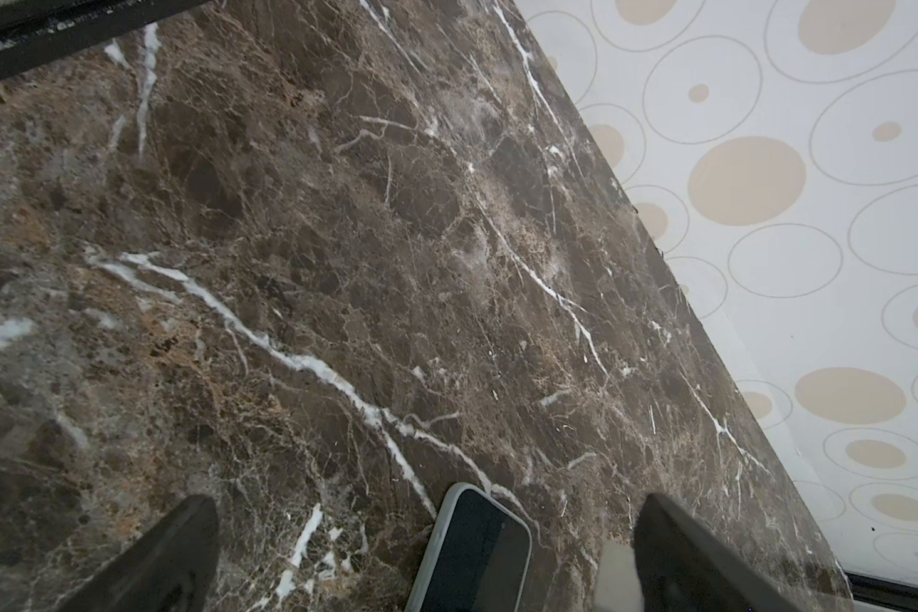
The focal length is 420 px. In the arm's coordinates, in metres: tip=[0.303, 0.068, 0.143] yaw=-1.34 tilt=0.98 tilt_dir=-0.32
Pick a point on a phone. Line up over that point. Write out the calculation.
Phone: at (477, 555)
Going straight down, the gripper lands at: (250, 473)
Error right in the picture ≈ 0.134 m
Error up in the picture ≈ -0.049 m
Picture right, in the arm's axes = (cos(yaw), sin(yaw)) = (cos(-1.34), sin(-1.34)) = (0.229, -0.973)
Picture up, in the arm's axes = (-sin(yaw), cos(yaw)) = (0.973, 0.229)
Move = error right · picture right + error up · picture up = 0.134 · (0.229, -0.973) + (-0.049) · (0.973, 0.229) = (-0.017, -0.142) m
Goal = tip + move = (0.303, 0.068) + (-0.017, -0.142) = (0.286, -0.074) m
Distance to move = √((-0.017)² + (-0.142)²) = 0.143 m
Lined up already (within 0.02 m)? 0.143 ≥ 0.02, so no
